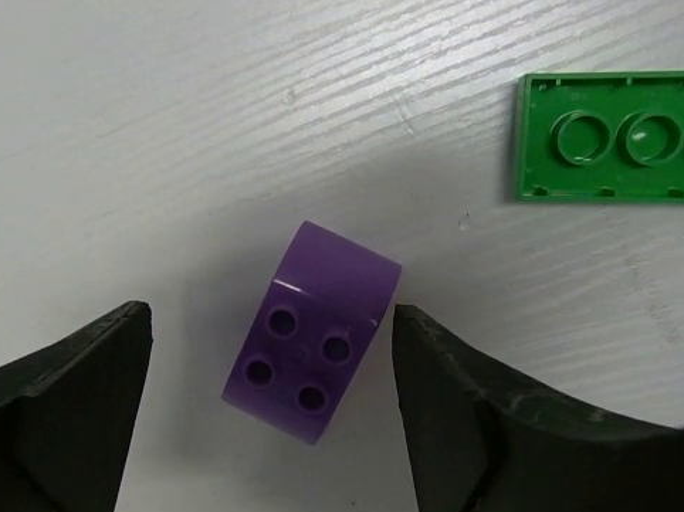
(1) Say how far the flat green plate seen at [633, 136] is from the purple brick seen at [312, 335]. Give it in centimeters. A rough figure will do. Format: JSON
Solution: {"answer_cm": 10}
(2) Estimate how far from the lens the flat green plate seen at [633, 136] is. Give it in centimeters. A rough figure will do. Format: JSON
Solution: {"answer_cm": 15}
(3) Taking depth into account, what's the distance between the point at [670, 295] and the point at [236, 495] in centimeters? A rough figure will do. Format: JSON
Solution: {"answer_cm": 15}
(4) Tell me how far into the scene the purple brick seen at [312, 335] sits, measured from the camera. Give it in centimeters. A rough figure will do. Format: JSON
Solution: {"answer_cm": 15}
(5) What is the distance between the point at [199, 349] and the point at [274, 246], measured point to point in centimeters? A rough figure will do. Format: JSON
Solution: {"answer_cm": 4}
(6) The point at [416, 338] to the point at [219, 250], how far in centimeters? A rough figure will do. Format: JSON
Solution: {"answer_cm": 8}
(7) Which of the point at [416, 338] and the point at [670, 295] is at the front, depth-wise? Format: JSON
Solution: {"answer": "point at [416, 338]"}
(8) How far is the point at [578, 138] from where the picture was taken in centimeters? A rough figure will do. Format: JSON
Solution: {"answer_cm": 15}
